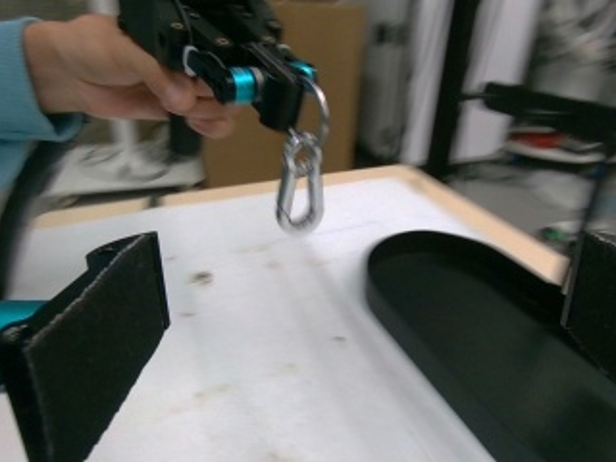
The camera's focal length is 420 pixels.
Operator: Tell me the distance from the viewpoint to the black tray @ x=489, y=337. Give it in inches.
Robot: 13.8in
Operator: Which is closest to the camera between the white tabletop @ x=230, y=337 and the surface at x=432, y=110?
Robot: The white tabletop @ x=230, y=337
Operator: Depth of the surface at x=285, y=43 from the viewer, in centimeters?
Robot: 175.4cm
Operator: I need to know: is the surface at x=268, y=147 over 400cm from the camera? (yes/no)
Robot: No
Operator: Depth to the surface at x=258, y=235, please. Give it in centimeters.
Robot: 50.0cm
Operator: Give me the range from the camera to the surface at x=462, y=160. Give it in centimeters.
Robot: 235.2cm
